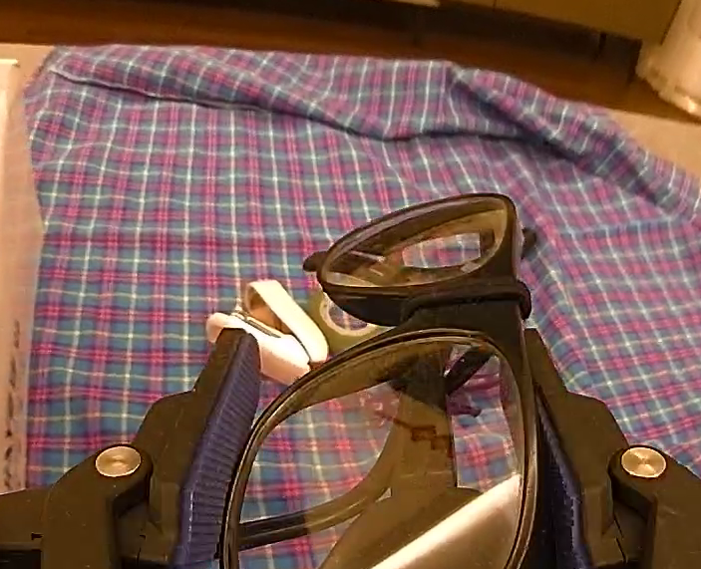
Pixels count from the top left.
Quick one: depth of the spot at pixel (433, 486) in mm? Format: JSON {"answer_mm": 97}
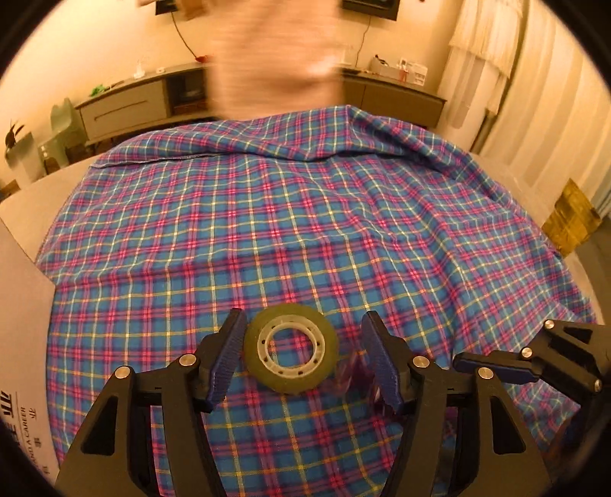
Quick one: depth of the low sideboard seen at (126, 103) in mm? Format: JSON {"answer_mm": 811}
